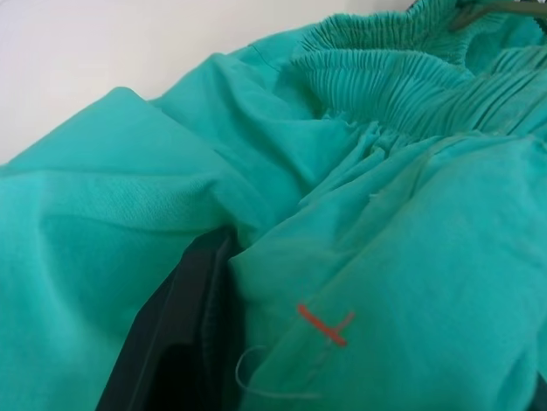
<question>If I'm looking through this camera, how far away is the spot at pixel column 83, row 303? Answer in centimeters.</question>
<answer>8.2 cm.</answer>
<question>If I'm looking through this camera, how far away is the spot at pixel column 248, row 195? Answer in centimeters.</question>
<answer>9.6 cm.</answer>
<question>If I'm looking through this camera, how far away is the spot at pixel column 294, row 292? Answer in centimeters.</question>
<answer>6.8 cm.</answer>
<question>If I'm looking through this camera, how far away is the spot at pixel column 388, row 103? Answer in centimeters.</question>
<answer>10.7 cm.</answer>
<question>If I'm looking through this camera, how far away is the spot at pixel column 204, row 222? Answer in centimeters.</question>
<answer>9.2 cm.</answer>
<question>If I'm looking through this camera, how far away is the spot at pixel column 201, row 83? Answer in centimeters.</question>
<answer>13.2 cm.</answer>
